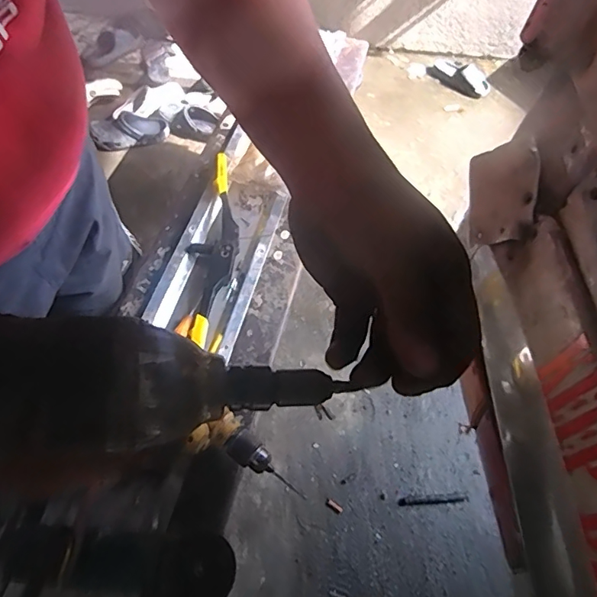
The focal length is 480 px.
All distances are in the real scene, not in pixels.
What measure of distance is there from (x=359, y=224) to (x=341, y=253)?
2.2 cm

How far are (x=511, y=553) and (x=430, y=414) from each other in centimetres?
71.8

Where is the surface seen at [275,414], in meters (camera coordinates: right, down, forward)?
(-0.057, 0.290, 1.234)

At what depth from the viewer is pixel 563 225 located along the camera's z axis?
1.136ft

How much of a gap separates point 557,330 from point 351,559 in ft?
3.062

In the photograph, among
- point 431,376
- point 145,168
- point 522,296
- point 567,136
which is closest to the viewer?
point 431,376

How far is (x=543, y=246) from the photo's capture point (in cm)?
36.2

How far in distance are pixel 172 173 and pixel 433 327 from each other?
1.487m

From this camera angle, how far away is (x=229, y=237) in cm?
85.0

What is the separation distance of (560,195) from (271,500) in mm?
987

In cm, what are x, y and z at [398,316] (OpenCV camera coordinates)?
(5.3, 0.9, 25.7)

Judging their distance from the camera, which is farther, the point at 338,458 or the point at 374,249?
the point at 338,458

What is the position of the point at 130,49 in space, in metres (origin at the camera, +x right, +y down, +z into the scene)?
(-0.621, -0.920, 1.750)

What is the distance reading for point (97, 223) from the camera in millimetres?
643

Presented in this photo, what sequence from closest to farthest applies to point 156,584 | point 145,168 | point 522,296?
point 522,296
point 156,584
point 145,168

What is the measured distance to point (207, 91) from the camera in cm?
174.0

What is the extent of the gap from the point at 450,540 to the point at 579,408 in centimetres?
95.4

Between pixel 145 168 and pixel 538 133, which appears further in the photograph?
pixel 145 168

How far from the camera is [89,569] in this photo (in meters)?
0.595

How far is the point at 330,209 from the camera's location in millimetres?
272

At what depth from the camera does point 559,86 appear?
0.337 meters

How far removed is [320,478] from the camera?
3.846ft
